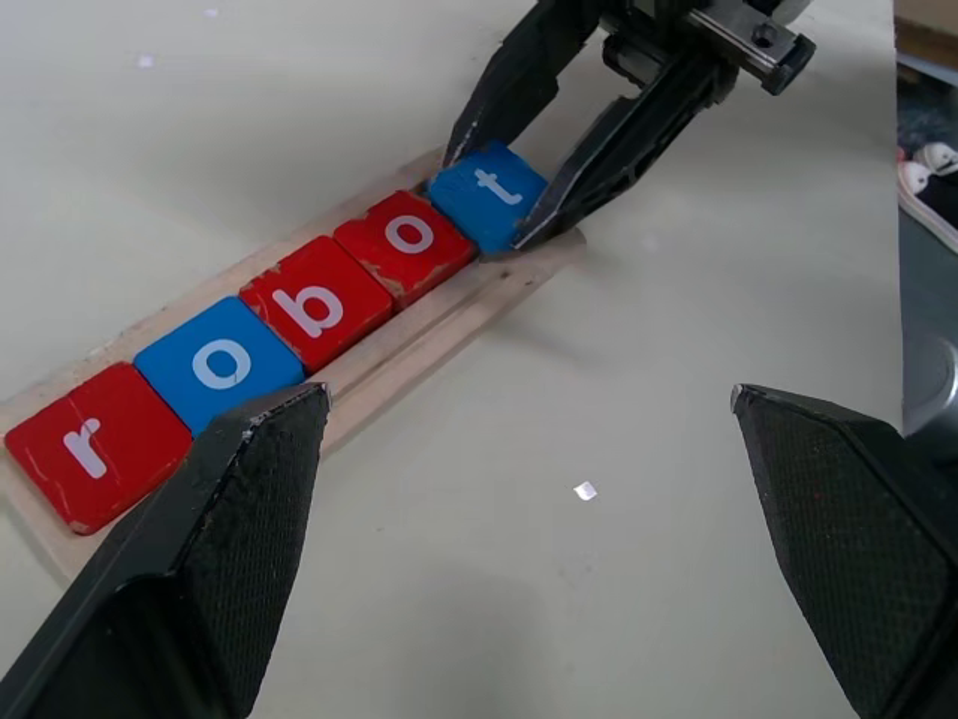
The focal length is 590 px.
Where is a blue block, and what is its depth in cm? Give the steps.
Position in the image: (220, 360)
Edges: (166, 401), (272, 334)
Size in the image = √((272 − 166)² + (401 − 334)²) = 125 px
Real size ≈ 3.1 cm
Depth = focal length × real size / size in the image = 590 × 3.1 / 125 = 14.6 cm
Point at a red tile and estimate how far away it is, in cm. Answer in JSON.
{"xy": [108, 442], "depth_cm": 13.9}
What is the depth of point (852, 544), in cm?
7.1
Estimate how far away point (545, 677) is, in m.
0.14
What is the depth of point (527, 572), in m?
0.15
